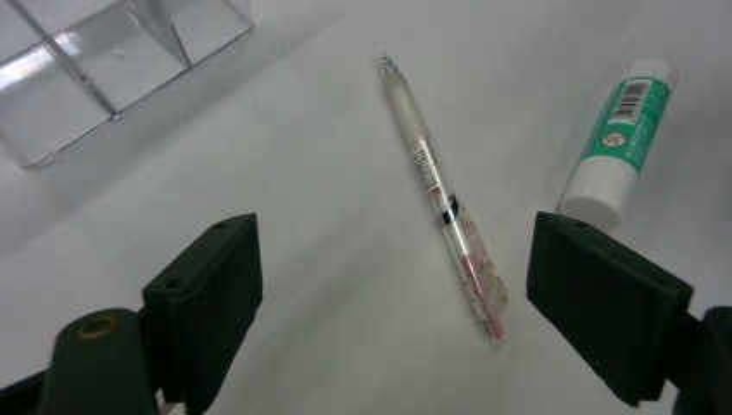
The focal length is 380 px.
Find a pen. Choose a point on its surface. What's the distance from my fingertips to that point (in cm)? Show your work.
Where the fingertips would meet: at (397, 232), depth ≈ 11.4 cm
Pen: at (480, 280), depth ≈ 17.0 cm
Ahead = object depth − fingertip depth = 17.0 − 11.4 = 5.6 cm
Right of the fingertips ≈ 4.3 cm
Down from the fingertips ≈ 2.6 cm
Distance = √(ahead² + right² + down²) = √(5.6² + 4.3² + 2.6²) = 7.5 cm
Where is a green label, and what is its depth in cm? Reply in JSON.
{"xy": [624, 134], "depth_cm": 17.5}
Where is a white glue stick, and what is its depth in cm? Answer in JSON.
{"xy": [608, 168], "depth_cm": 16.8}
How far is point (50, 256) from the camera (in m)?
0.15
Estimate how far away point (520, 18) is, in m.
0.23
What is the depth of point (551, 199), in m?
0.19
